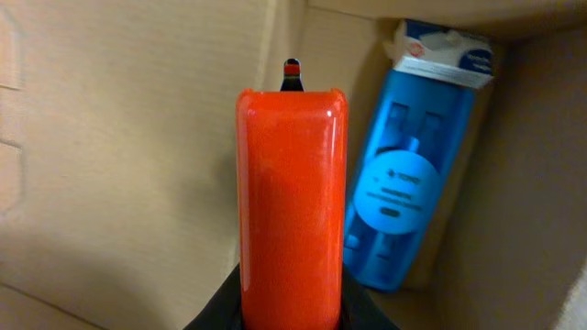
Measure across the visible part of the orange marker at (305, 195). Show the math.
Real span ≈ 2.1 cm
Endpoints: (238, 195), (344, 195)
Span in the image = 344 − 238 = 106 px
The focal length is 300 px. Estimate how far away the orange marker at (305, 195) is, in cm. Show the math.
Depth = focal length × real span / span in the image = 300 × 2.1 / 106 = 5.9 cm
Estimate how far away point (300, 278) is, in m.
0.061
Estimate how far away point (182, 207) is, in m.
0.120
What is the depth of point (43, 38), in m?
0.122
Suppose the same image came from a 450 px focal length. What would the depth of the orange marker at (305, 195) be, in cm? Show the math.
Depth = focal length × real span / span in the image = 450 × 2.1 / 106 = 8.9 cm
